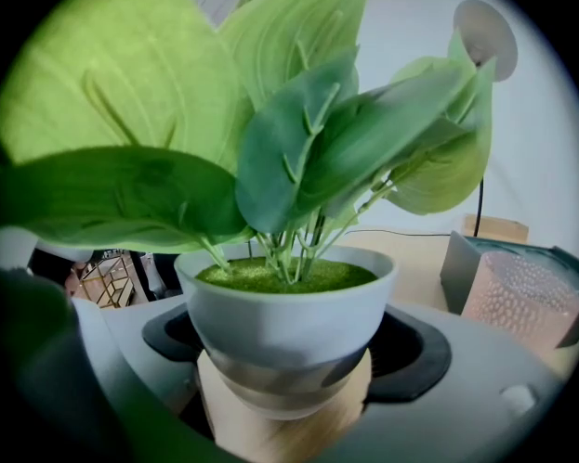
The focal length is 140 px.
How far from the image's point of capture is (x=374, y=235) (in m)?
0.41

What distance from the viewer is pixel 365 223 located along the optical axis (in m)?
0.58

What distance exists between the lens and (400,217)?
18.81 inches

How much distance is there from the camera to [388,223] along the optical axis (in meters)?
0.52

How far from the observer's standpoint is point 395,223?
1.620 feet

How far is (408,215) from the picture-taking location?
455 millimetres

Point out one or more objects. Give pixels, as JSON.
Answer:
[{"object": "pot", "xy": [282, 301]}]

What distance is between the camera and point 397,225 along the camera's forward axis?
48.9 cm

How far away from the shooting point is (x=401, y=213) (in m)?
0.47
